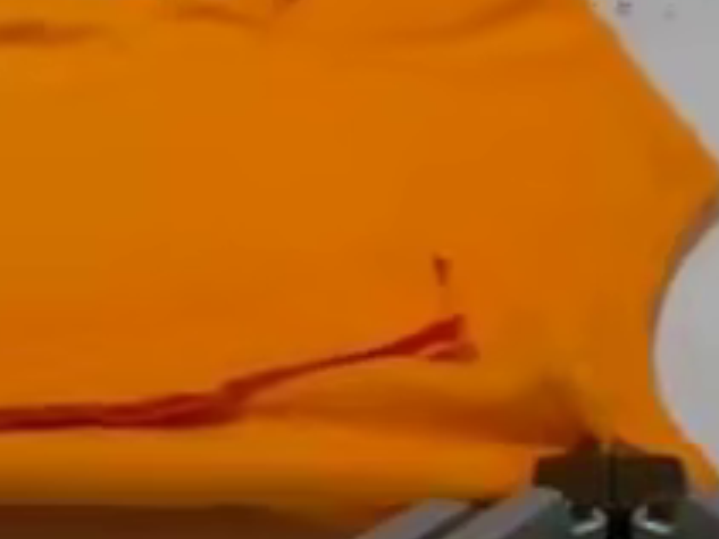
Q1. please estimate depth for the surface at <679, 168>
A1. The camera depth at the surface at <679, 168> is 35.3 cm.

Q2. Need depth of the surface at <693, 363> from the camera.
A2. The surface at <693, 363> sits 29.3 cm from the camera.

Q3. Give the 3D distance separating the surface at <679, 168> and the surface at <315, 260>.
A3. The surface at <679, 168> and the surface at <315, 260> are 12.1 cm apart.

Q4. How far from the camera would you say the surface at <315, 260> is?
A4. Measured from the camera, the surface at <315, 260> is 34.3 cm away.

Q5. Can you tell if the surface at <230, 59> is closer to the camera than the surface at <431, 216>?
A5. nope

Q6. If I'm looking through this camera, how far away is the surface at <400, 315>?
A6. The depth of the surface at <400, 315> is 31.3 cm.

